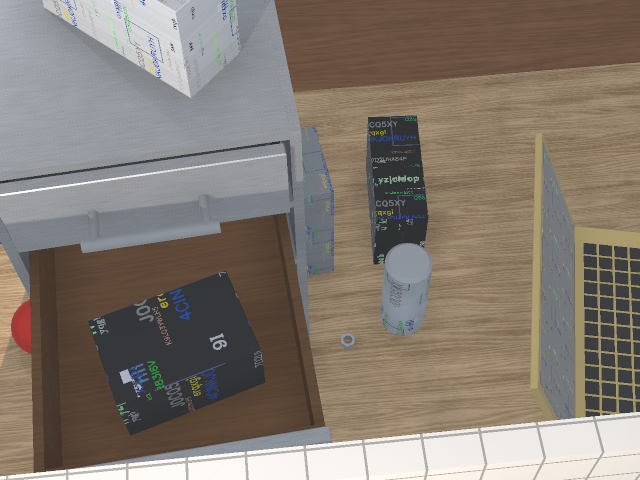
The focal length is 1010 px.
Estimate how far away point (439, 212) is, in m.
1.314
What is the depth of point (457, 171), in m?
1.349
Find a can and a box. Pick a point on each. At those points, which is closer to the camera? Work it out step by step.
Can: at (405, 288), depth ≈ 111.8 cm
Box: at (178, 352), depth ≈ 81.3 cm
Compare the depths: 81.3 < 111.8
Closer to the camera: box
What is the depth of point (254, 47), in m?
0.828
